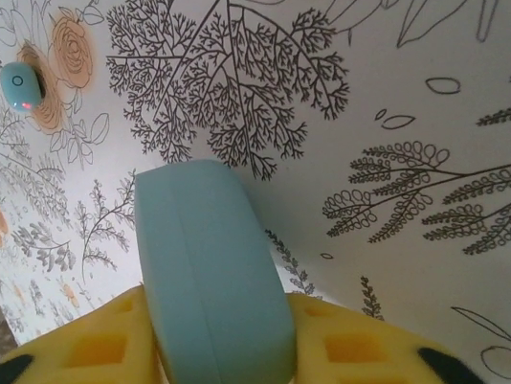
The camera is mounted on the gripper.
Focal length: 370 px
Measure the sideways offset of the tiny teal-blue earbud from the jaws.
Left 3.4 inches.
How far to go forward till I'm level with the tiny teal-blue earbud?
3.6 inches.
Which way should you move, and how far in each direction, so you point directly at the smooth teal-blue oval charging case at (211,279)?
Left 0.1 inches, then up 0.8 inches.
